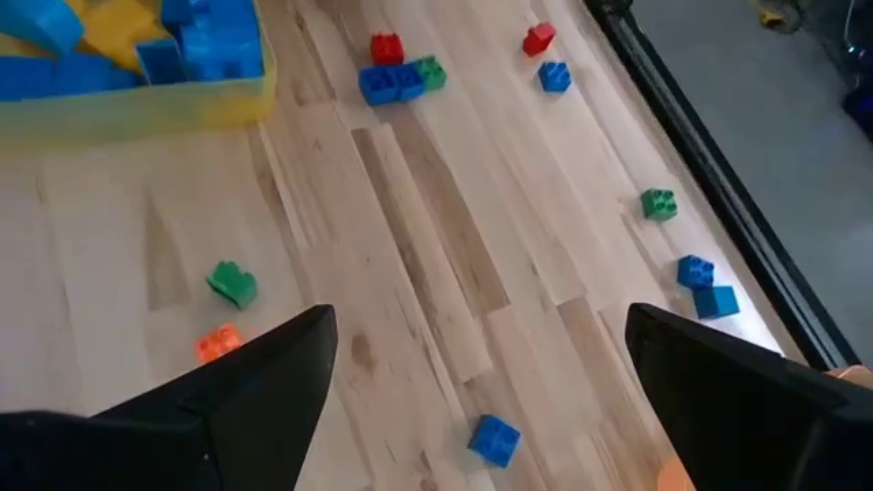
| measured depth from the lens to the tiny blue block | 36.9 centimetres. |
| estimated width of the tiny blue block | 3.6 centimetres. |
